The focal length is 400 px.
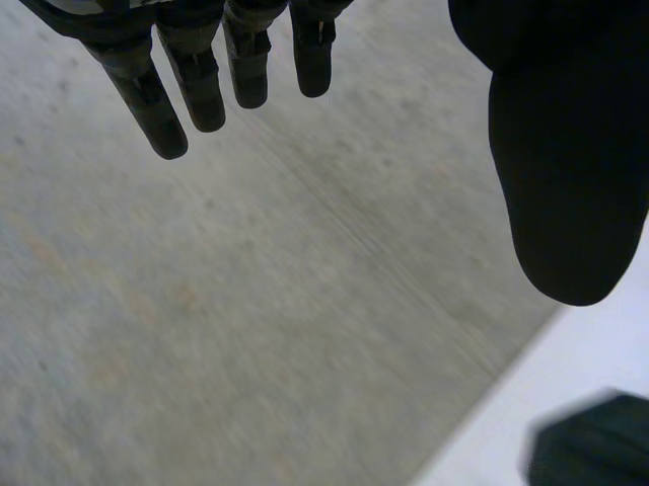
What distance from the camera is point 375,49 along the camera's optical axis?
65.1 cm

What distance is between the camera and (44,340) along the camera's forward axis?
526mm

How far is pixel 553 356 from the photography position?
0.568 metres

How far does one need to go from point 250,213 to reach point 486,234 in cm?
35.6

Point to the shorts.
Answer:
[593,440]

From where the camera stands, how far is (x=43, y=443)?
504mm

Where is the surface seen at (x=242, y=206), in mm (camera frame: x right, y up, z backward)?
(-121, 59, -583)

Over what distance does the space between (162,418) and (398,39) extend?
26.63 inches

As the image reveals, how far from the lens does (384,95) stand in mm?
637

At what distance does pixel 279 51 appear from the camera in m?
0.636

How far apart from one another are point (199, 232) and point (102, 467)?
0.327 meters

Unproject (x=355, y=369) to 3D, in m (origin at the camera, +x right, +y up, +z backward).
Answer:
(0.042, -0.171, -0.553)

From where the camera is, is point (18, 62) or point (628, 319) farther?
point (18, 62)

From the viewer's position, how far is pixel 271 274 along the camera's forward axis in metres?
0.568

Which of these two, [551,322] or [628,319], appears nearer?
[628,319]

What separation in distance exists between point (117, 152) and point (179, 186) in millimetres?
107

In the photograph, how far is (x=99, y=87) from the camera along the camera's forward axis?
1.962 feet
